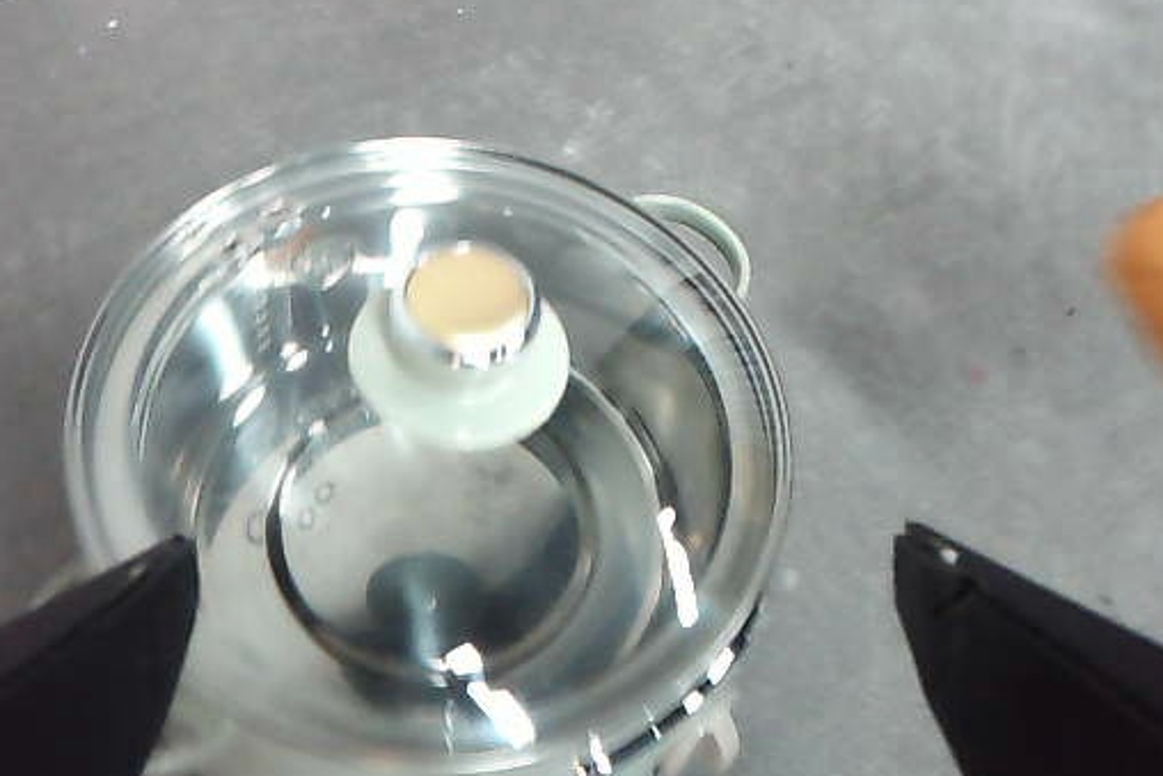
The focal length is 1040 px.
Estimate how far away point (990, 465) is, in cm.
54.5
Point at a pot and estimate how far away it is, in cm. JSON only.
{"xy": [465, 767], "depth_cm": 29.3}
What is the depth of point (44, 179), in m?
0.563
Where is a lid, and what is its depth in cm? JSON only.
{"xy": [429, 468], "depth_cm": 47.7}
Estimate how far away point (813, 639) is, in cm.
47.3
